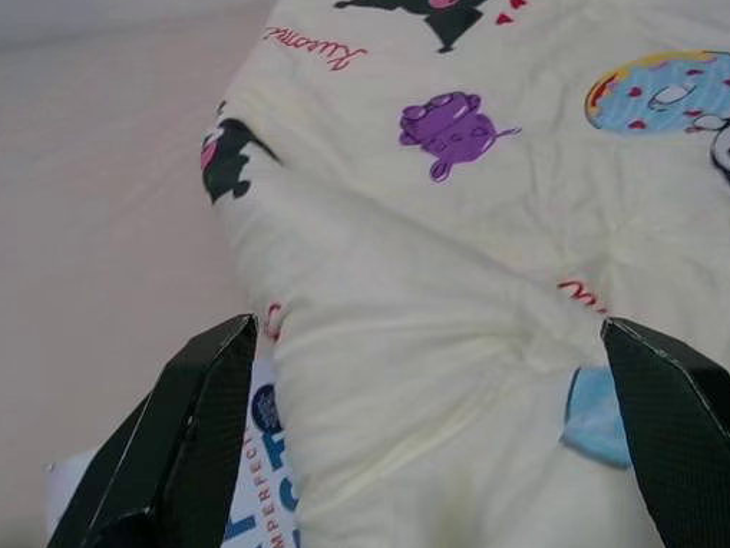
Say how much deeper the spot at pixel (271,111) sits than the spot at pixel (535,138).
A. 57 centimeters B. 31 centimeters C. 17 centimeters D. 9 centimeters
D
What depth does the camera see the spot at pixel (461,459) at?
A. 15 centimeters B. 29 centimeters
B
Can you tell me whether the spot at pixel (562,138) or the spot at pixel (499,280) is closer to the camera?
A. the spot at pixel (499,280) B. the spot at pixel (562,138)
A
Is it more than 110 centimeters from the camera to the spot at pixel (271,141)?
A. Yes B. No
B
Distance, the spot at pixel (535,138) to the spot at pixel (256,505)?
A. 37 centimeters B. 22 centimeters C. 64 centimeters D. 13 centimeters
A
Measure the straight-line distance from the spot at pixel (499,280) to the spot at pixel (461,459).
A. 12 centimeters B. 6 centimeters
A
Quick one: depth of the spot at pixel (256,505)?
A. 39 centimeters B. 63 centimeters
A
